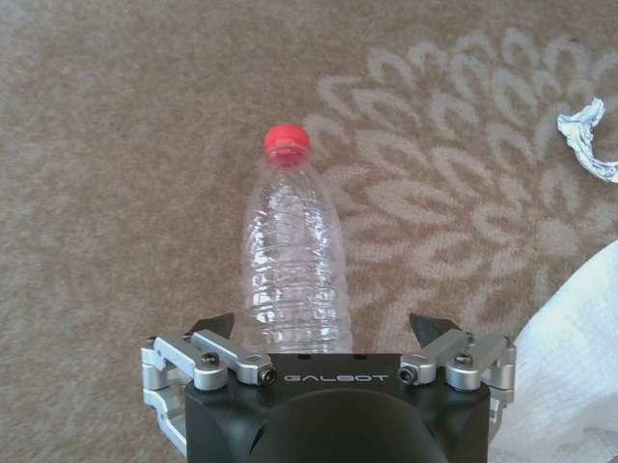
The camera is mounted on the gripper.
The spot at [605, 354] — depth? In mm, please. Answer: Roughly 208 millimetres.
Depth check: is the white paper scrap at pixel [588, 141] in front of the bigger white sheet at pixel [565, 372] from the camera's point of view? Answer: No
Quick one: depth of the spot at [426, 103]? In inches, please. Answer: Around 13.1 inches.
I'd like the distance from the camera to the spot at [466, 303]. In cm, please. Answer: Around 26.1 centimetres.
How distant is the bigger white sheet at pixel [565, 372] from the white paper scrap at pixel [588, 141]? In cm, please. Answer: About 19.3 centimetres apart.
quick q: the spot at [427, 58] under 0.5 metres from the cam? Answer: Yes
